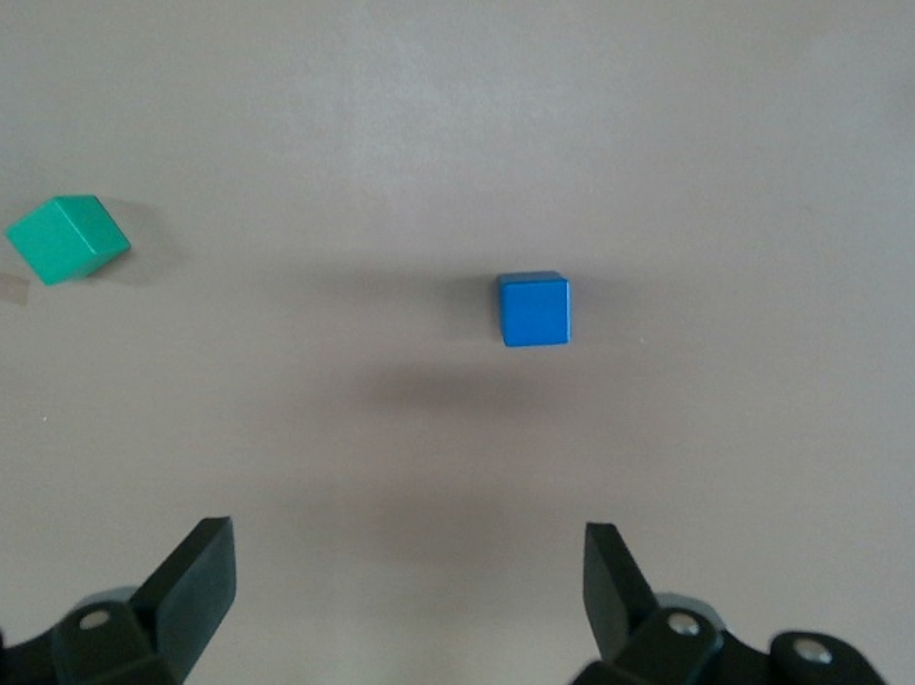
What is the depth gap between the gripper fingertips and the green cube at pixel column 67, row 237, along the approach direction only?
A) 0.279 meters B) 0.168 meters C) 0.101 meters
Answer:
A) 0.279 meters
The blue cube at pixel column 535, row 310 within 0.1 meters of the fingers' ends?
A) Yes B) No
Answer:
B) No
which direction should the robot hand go, and how much, to face the green cube at pixel column 67, row 237 straight on
A) left: 0.267 meters; down: 0.087 meters B) right: 0.267 meters; up: 0.087 meters C) left: 0.267 meters; up: 0.087 meters D) right: 0.267 meters; down: 0.087 meters
Answer:
C) left: 0.267 meters; up: 0.087 meters
